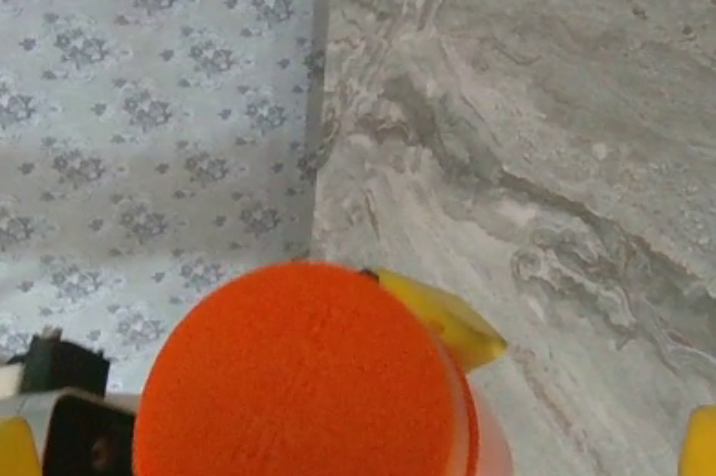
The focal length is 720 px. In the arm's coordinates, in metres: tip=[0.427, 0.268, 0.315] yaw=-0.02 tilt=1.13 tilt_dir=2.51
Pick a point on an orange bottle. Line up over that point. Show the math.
Orange bottle: at (323, 465)
Going straight down, the gripper lands at: (418, 435)
Offset right in the image: about -0.009 m
Offset up in the image: about -0.005 m
Image right, in the arm's axes = (cos(yaw), sin(yaw)) = (cos(-0.02), sin(-0.02)) = (1.000, -0.020)
Image up, in the arm's axes = (-sin(yaw), cos(yaw)) = (0.020, 1.000)
Move = offset right * image right + offset up * image up = -0.009 * (1.000, -0.020) + (-0.005) * (0.020, 1.000) = (-0.009, -0.005) m
Target = tip + move = (0.427, 0.268) + (-0.009, -0.005) = (0.418, 0.263) m
Distance to move = sqrt((-0.009)^2 + (-0.005)^2) = 0.010 m
Lined up to begin with (within 0.02 m)? 0.010 < 0.02, so yes
